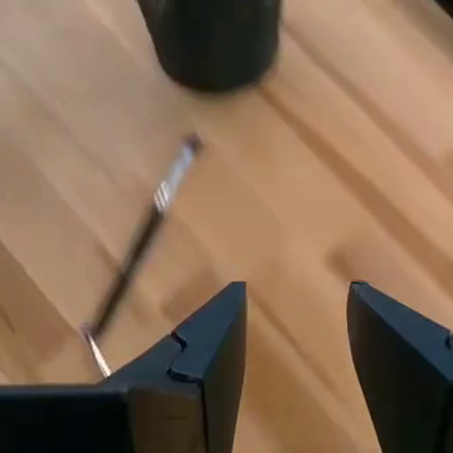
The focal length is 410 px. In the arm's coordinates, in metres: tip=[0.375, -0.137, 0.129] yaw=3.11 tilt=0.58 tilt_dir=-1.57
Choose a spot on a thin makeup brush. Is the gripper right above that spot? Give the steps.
Thin makeup brush: at (144, 239)
Where the gripper would land: (287, 310)
Error right in the image ≈ -0.084 m
Error up in the image ≈ 0.040 m
Image right, in the arm's axes = (cos(yaw), sin(yaw)) = (cos(3.11), sin(3.11)) = (-1.000, 0.032)
Image up, in the arm's axes = (-sin(yaw), cos(yaw)) = (-0.032, -1.000)
Move = error right × image right + error up × image up = -0.084 × (-1.000, 0.032) + 0.040 × (-0.032, -1.000) = (0.083, -0.043) m
Target = tip + move = (0.375, -0.137) + (0.083, -0.043) = (0.458, -0.180) m
Length of the move = √(0.083² + (-0.043)²) = 0.093 m
Lined up (within 0.02 m)? 0.093 ≥ 0.02, so no
